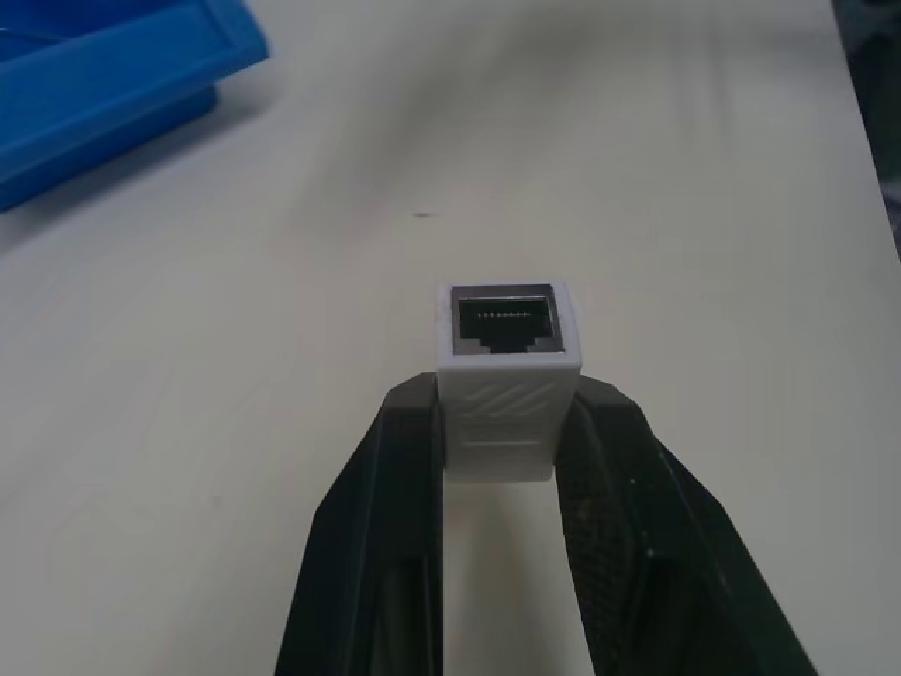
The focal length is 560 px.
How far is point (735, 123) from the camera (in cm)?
23.6
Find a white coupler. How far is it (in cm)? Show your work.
Location: (506, 371)
Opposite edges: (438, 384), (578, 381)
Size in the image = √((578 - 438)² + (384 - 381)²) = 140 px
Actual size ≈ 2.0 cm
Depth = focal length × actual size / size in the image = 560 × 2.0 / 140 = 8.0 cm
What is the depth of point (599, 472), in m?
0.070
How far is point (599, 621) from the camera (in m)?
0.071
